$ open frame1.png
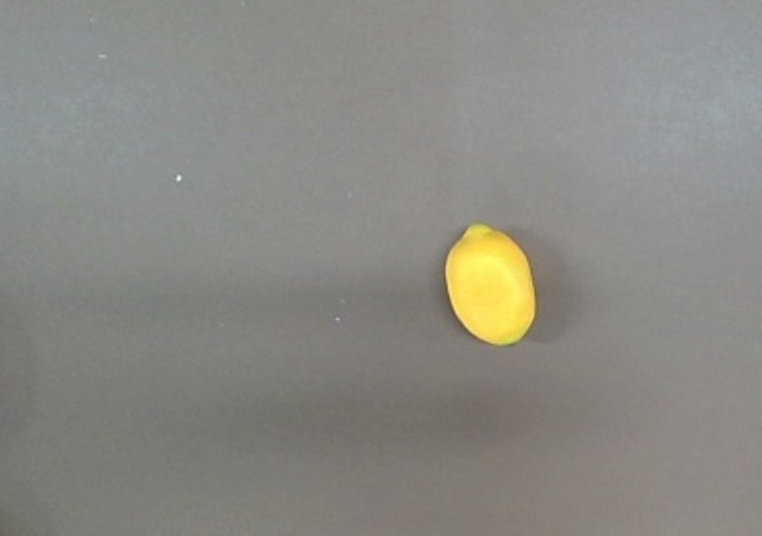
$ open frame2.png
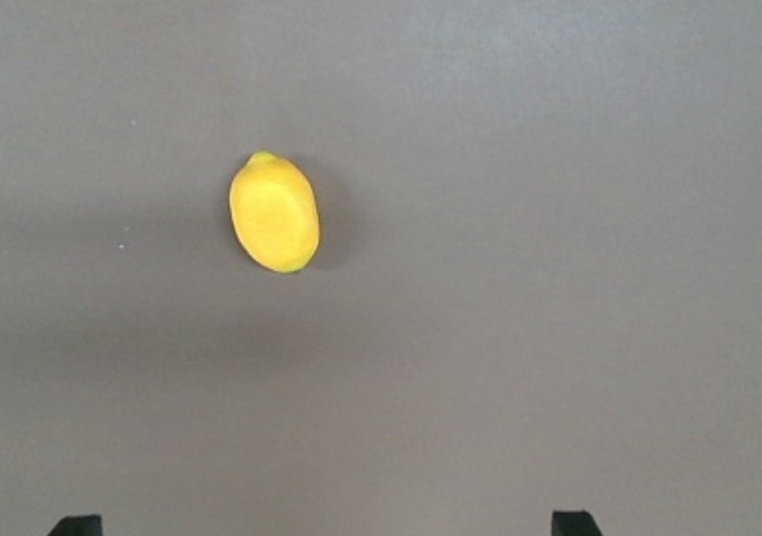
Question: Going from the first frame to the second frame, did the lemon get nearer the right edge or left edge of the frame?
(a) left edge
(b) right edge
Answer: a

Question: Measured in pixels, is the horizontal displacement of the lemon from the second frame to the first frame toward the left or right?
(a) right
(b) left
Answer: a

